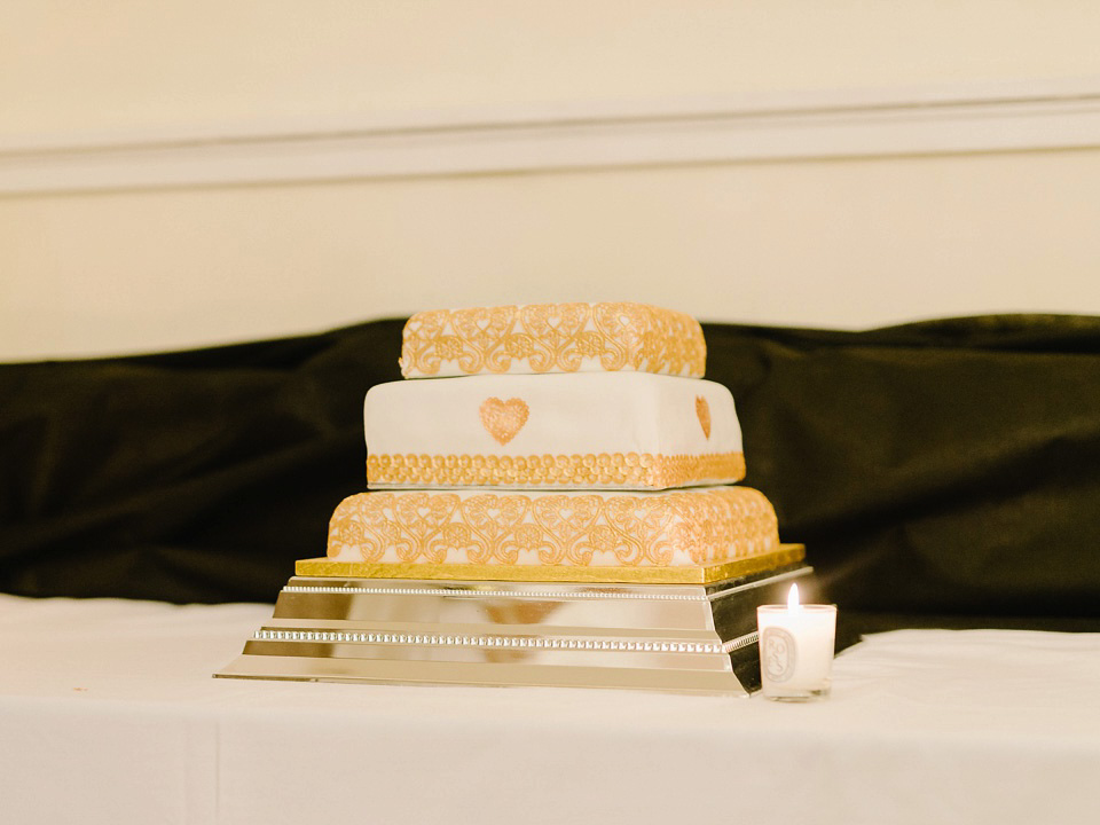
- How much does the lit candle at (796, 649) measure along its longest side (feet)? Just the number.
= 0.3
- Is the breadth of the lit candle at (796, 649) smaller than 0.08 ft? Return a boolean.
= false
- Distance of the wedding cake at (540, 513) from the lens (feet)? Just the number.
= 4.5
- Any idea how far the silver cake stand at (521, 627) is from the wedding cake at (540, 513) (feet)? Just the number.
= 0.3
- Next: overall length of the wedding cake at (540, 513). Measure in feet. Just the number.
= 1.5
